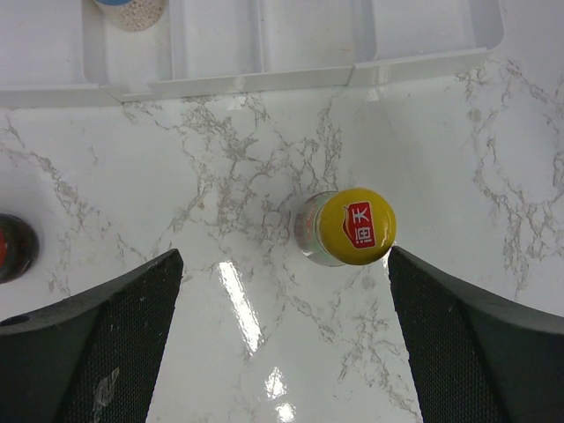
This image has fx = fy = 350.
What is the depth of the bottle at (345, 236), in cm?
14.9
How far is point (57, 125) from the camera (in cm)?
34.3
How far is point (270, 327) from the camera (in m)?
0.329
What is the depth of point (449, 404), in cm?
9.3
